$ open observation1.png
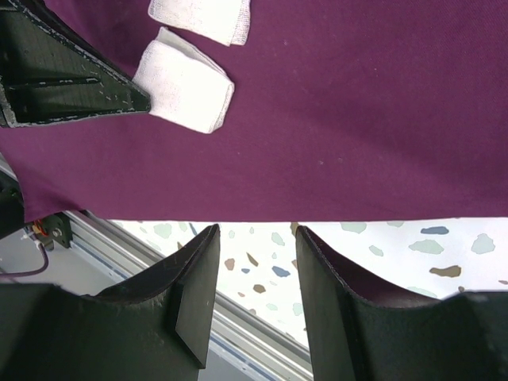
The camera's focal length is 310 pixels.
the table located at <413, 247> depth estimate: 218 mm
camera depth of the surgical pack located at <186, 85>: 226 mm
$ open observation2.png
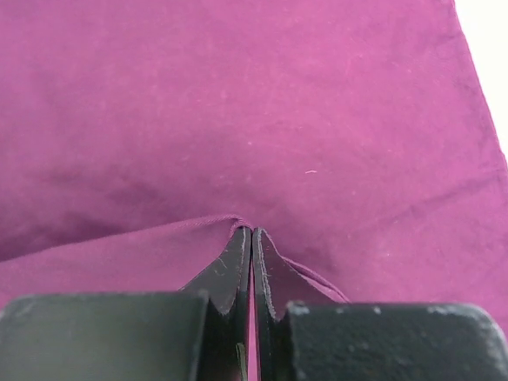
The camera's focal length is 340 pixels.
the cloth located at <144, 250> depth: 285 mm
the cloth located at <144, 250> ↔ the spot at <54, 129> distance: 120 mm
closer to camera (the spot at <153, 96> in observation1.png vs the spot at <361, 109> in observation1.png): the spot at <361, 109> in observation1.png
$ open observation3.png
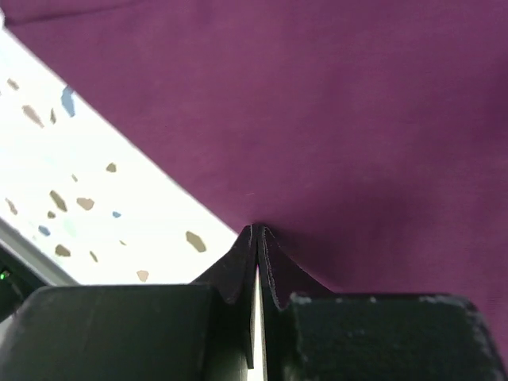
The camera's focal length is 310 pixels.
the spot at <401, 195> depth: 121 mm
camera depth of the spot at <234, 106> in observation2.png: 283 mm
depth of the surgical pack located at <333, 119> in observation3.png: 122 mm
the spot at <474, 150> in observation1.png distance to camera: 169 mm
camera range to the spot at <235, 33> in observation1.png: 201 mm
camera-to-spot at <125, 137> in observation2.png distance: 276 mm
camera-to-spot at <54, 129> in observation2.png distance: 269 mm
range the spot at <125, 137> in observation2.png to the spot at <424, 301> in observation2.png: 310 mm
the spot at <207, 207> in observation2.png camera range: 289 mm
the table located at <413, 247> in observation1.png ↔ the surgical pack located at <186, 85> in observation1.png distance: 198 mm
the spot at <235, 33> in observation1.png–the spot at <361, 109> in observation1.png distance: 94 mm
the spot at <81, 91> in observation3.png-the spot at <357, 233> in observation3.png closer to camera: the spot at <357, 233> in observation3.png
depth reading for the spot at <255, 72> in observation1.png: 209 mm
